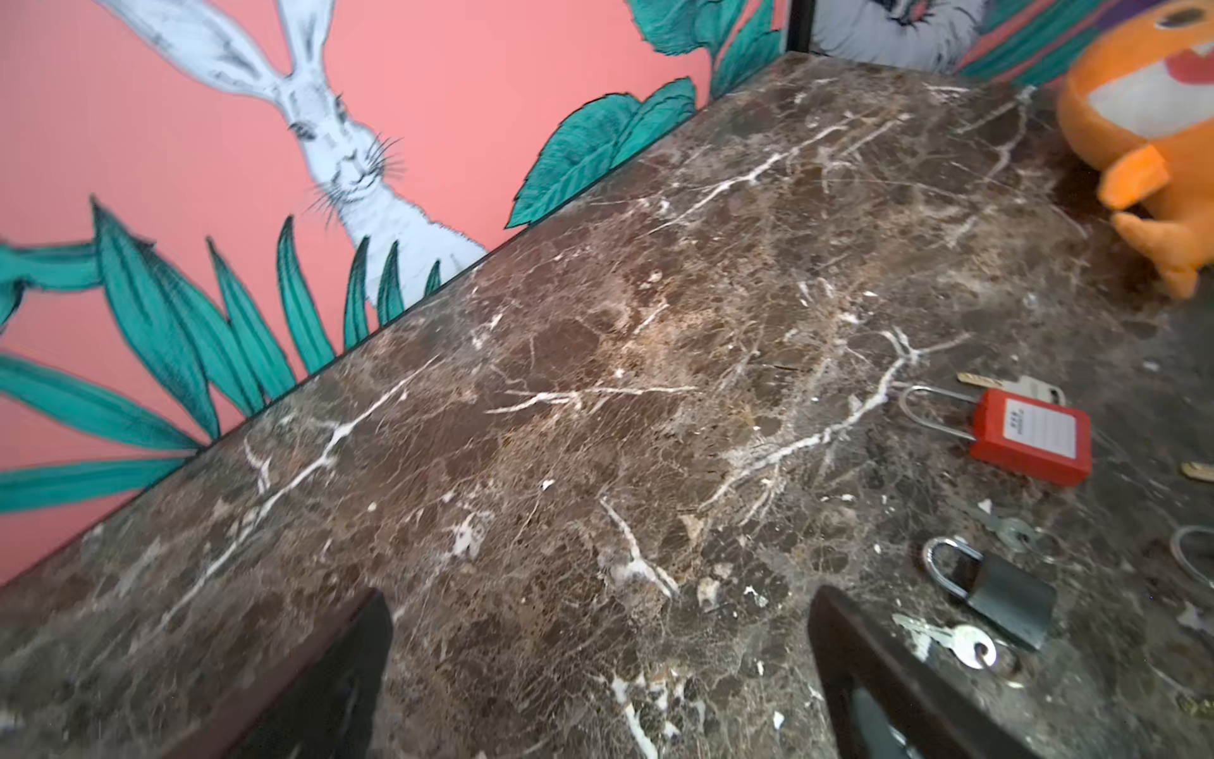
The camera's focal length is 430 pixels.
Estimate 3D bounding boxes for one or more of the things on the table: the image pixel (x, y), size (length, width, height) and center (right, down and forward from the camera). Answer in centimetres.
- red padlock: [1030, 437]; [8.9, 4.1, 2.1]; [22.2, 2.8, 26.2] cm

